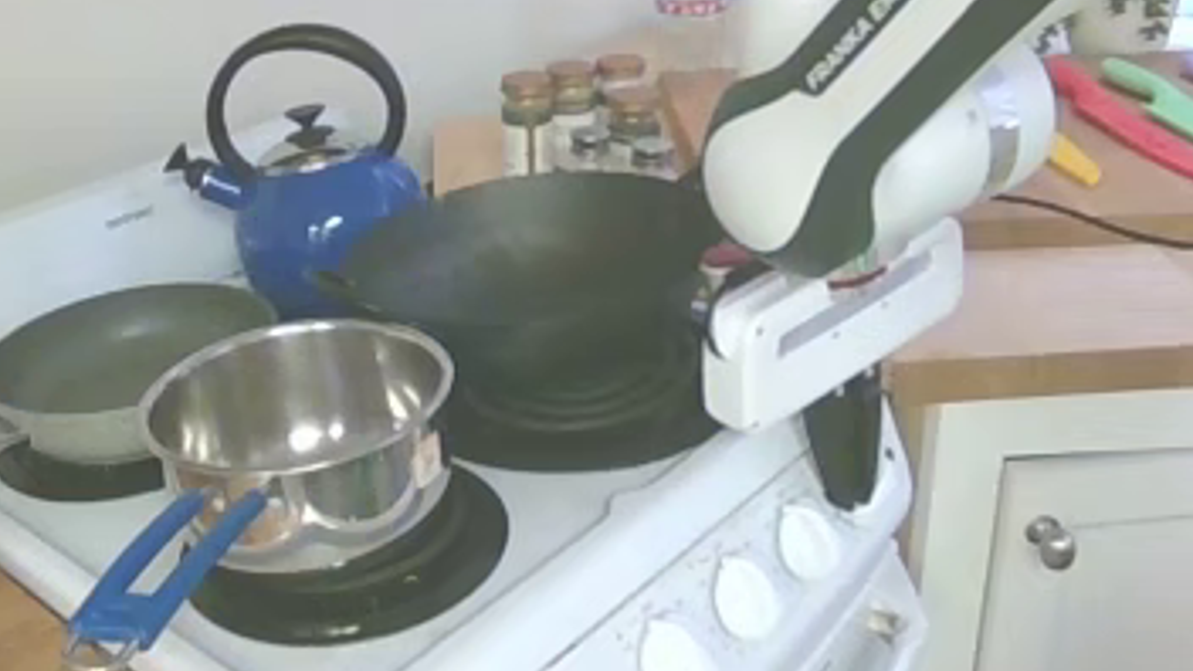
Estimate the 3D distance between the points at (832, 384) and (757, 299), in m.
0.09
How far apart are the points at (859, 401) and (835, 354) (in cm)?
5.3
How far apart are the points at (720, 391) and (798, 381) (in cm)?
4.8
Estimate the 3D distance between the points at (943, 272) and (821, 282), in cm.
11.3
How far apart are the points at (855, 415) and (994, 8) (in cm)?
37.5
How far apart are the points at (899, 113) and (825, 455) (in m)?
0.34
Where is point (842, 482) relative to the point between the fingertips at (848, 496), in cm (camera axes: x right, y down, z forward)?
-0.9, -1.2, -1.6
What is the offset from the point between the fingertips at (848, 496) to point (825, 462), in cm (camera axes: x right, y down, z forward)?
-1.9, -2.4, -1.3
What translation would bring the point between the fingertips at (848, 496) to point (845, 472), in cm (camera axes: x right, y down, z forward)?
-1.0, -2.0, -2.5
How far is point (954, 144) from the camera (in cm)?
61.2
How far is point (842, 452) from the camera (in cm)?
80.6
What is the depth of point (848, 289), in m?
0.75
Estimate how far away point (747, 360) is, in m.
0.73
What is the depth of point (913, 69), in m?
0.53
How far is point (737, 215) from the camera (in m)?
0.63
